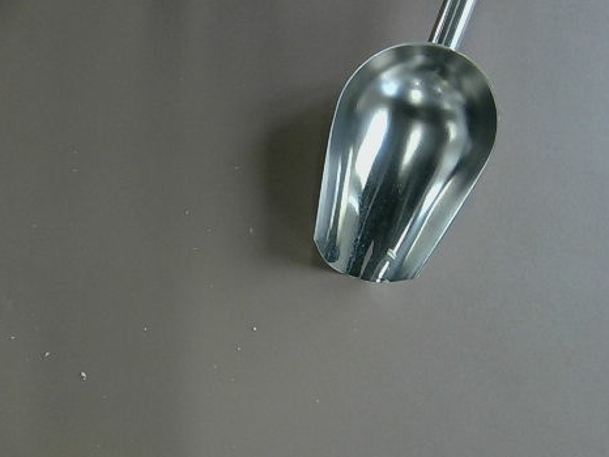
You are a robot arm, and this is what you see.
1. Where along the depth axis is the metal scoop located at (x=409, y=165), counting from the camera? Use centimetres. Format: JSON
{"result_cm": 38.7}
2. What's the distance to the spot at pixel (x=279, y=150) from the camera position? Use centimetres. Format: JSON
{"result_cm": 39.6}
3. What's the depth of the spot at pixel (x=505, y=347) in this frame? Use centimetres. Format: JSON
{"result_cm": 40.1}
